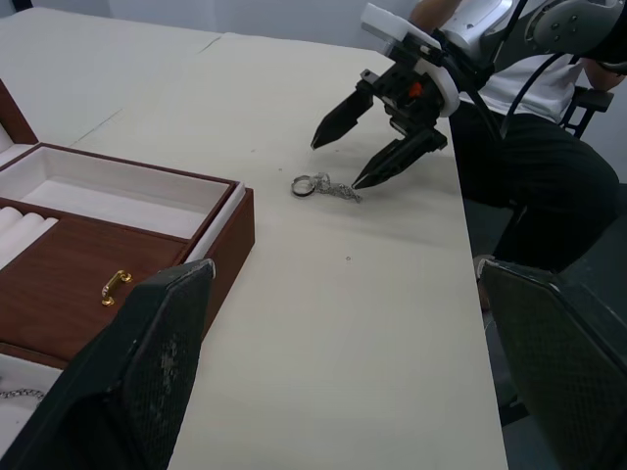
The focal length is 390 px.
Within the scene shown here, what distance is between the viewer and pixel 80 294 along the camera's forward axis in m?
0.184

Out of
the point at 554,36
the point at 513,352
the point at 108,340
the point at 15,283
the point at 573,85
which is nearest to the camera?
the point at 108,340

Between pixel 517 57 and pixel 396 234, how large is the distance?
18.3cm

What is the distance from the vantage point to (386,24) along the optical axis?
0.901 feet

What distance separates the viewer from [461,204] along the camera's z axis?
350mm

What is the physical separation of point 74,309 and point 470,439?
20.5 centimetres

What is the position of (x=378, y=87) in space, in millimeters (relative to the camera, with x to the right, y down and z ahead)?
(55, -125, 334)

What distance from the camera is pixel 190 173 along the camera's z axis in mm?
267

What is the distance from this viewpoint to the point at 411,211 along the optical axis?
1.111 feet

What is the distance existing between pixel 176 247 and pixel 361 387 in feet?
0.420

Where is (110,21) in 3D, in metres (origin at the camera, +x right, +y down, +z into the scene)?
(-0.400, -0.412, 0.746)

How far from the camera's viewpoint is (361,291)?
0.267 metres

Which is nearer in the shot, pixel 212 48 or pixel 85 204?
pixel 85 204

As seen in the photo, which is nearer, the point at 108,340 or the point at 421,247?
the point at 108,340

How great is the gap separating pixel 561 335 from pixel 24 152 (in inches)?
13.79

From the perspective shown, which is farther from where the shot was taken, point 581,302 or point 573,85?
point 573,85

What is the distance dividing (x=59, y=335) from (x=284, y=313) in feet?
0.408

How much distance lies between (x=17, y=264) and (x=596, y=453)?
240 mm

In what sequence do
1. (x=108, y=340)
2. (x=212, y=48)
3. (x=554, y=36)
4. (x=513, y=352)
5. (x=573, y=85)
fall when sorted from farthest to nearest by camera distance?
(x=573, y=85)
(x=212, y=48)
(x=554, y=36)
(x=513, y=352)
(x=108, y=340)

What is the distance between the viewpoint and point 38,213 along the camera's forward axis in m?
0.230

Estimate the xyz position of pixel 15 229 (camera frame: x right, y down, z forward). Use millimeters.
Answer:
(-172, -2, 219)

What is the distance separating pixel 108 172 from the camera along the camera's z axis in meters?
0.282

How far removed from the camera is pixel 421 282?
0.277m
